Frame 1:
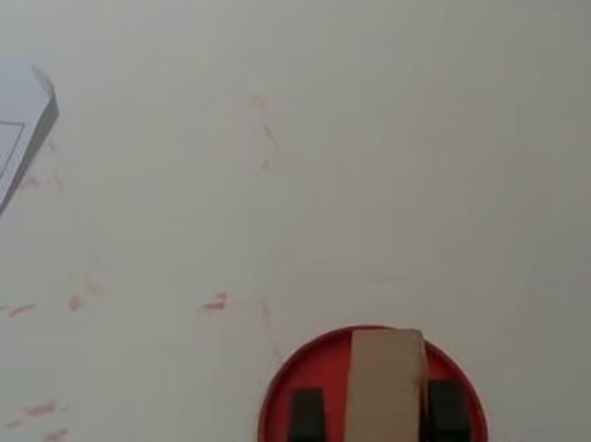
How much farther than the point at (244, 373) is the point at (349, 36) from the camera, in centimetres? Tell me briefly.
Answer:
Approximately 7.3 cm.
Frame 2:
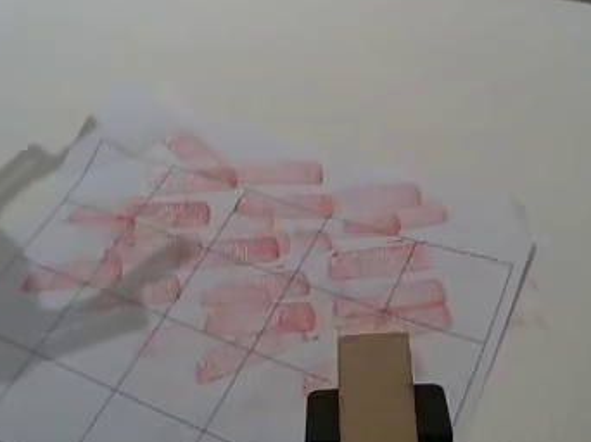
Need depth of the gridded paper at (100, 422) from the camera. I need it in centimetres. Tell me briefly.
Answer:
About 25.9 cm.
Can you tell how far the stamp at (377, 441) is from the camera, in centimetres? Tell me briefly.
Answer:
The stamp at (377, 441) sits about 14.9 cm away.
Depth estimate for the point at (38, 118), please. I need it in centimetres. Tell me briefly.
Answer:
Looks like 34.7 cm.
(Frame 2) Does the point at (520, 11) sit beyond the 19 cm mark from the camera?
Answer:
yes
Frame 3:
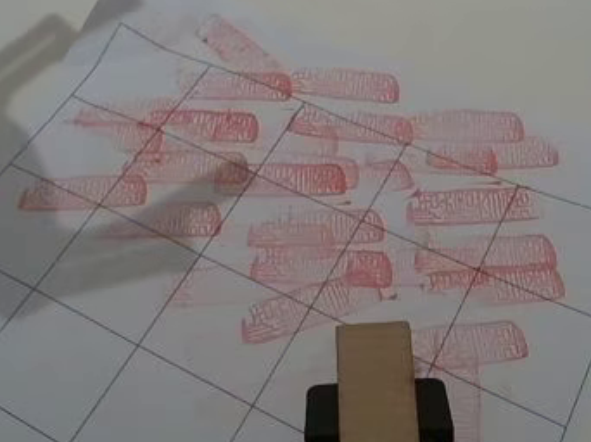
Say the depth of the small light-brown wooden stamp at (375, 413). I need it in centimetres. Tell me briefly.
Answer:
Depth: 15.2 cm.
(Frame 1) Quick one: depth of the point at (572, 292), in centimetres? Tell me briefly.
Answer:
Around 23.2 cm.
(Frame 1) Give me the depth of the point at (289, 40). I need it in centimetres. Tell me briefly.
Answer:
The point at (289, 40) sits about 28.4 cm away.
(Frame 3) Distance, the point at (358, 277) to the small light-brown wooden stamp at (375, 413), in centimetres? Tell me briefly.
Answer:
It's about 4.8 cm.
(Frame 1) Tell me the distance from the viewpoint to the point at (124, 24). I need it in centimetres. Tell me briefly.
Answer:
Depth: 28.3 cm.
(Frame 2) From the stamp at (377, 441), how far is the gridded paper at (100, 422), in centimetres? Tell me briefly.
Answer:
Close to 14.4 cm.
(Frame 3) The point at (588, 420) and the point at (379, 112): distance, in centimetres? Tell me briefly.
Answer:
Estimated: 10.7 cm.
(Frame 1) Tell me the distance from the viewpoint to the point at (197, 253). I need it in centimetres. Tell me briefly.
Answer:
Maybe 23.5 cm.
